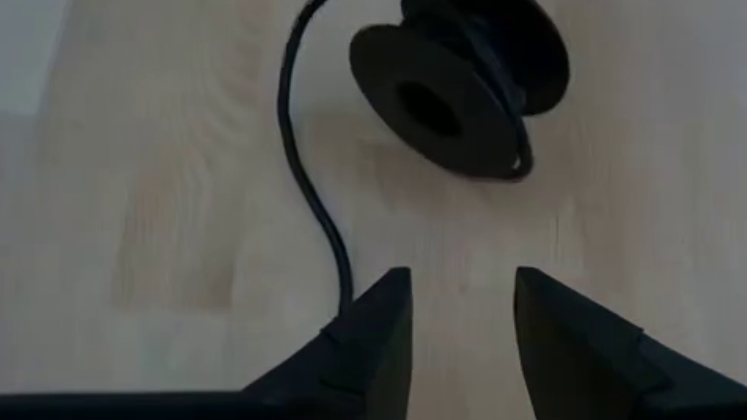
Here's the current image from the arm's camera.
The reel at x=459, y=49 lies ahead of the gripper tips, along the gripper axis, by 5.3 centimetres.
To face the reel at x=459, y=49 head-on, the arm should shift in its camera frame up.
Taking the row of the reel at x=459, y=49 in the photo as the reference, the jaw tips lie below it.
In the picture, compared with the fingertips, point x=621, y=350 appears lower.
